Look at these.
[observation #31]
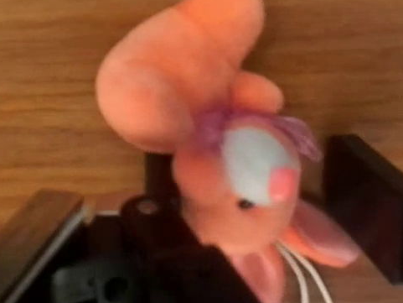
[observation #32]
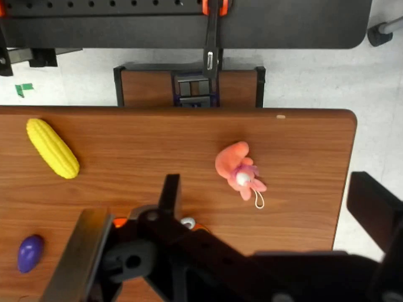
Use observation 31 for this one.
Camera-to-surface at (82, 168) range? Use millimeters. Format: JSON {"value_mm": 183}
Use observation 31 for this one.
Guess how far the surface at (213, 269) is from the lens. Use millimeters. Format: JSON {"value_mm": 100}
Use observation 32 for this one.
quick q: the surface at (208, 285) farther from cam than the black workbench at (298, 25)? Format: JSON {"value": false}
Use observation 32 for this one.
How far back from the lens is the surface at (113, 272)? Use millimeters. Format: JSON {"value_mm": 112}
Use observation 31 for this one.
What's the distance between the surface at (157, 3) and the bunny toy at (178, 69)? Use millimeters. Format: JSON {"value_mm": 31}
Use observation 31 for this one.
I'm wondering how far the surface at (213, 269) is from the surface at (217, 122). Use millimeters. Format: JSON {"value_mm": 58}
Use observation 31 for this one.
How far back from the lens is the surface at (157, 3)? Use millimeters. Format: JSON {"value_mm": 169}
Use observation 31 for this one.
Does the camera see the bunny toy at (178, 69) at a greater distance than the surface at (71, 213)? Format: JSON {"value": true}
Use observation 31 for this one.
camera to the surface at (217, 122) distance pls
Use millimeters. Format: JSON {"value_mm": 151}
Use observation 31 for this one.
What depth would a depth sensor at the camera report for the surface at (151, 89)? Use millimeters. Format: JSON {"value_mm": 144}
